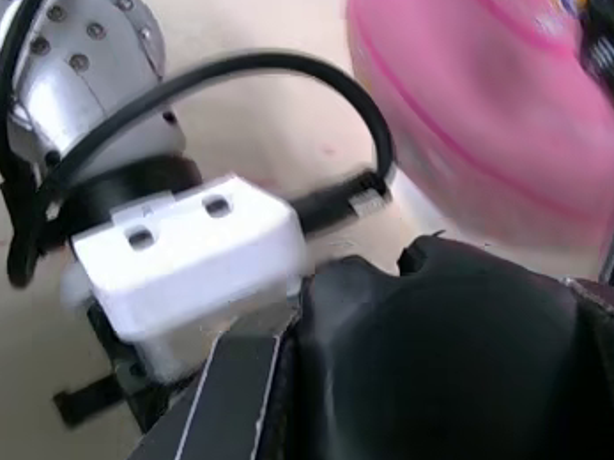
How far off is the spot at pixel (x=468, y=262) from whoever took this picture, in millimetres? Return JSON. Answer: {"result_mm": 87}
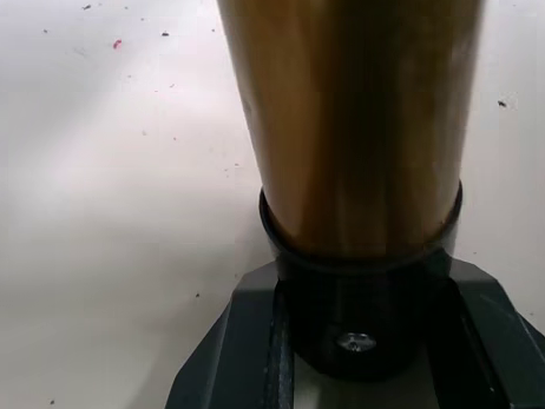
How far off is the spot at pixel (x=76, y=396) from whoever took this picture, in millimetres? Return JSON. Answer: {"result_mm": 91}
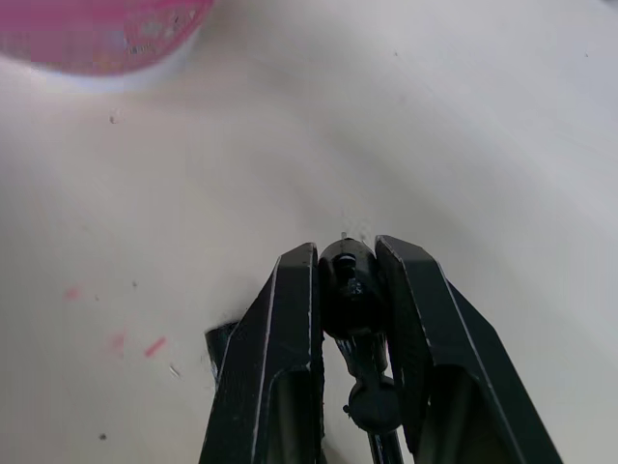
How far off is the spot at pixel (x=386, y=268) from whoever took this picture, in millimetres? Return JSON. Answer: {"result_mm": 89}
